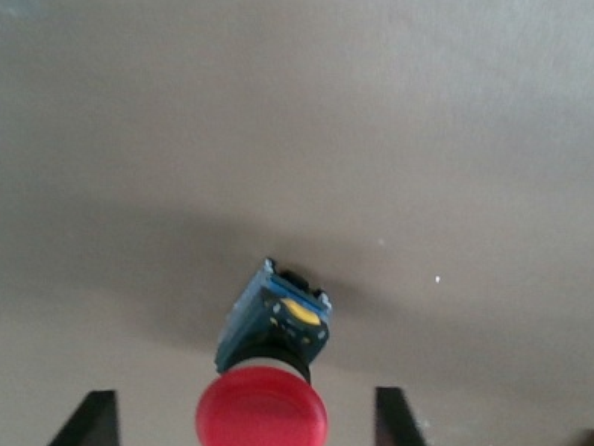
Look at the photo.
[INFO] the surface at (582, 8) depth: 199 millimeters
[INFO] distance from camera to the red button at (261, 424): 171 millimeters
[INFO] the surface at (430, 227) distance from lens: 230 millimeters
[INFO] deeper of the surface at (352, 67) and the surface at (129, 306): The surface at (129, 306)
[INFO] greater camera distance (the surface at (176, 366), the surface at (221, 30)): The surface at (176, 366)
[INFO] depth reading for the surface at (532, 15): 201 millimeters
